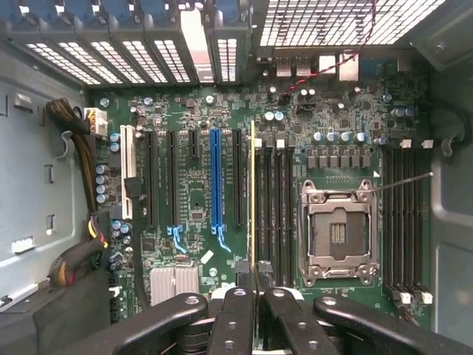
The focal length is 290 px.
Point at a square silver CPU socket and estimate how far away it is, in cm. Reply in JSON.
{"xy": [338, 232], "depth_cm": 27.8}
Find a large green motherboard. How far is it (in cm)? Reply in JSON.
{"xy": [192, 147], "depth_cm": 27.0}
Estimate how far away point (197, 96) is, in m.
0.278
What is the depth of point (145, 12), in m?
0.162
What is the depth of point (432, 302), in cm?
28.1
